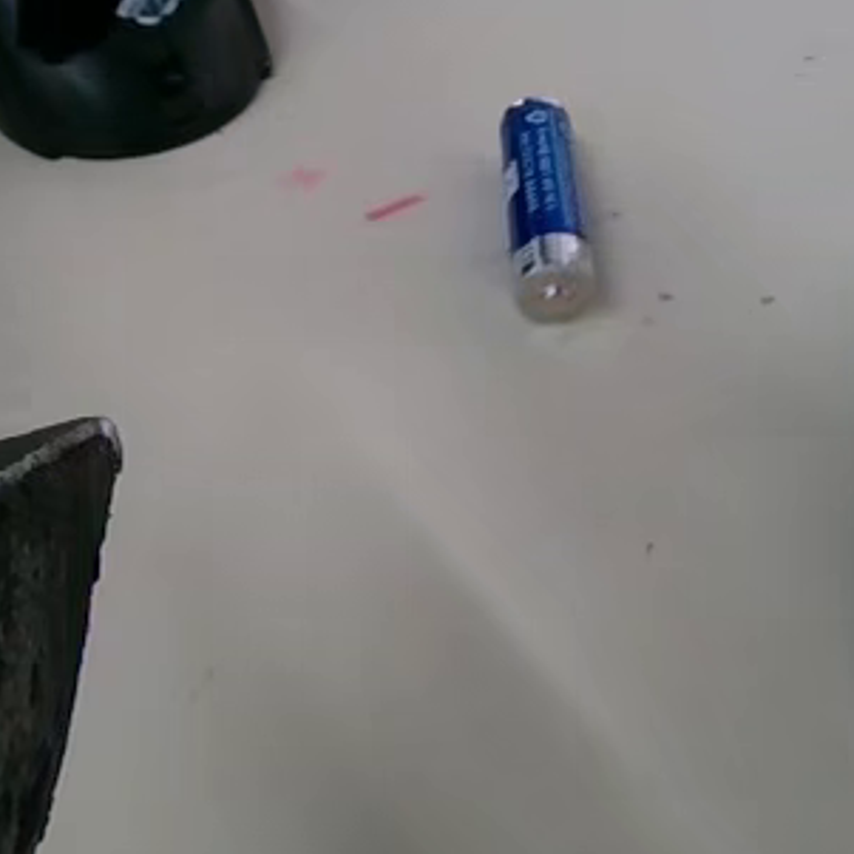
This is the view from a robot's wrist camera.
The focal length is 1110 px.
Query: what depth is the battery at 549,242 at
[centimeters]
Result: It's about 18 cm away.
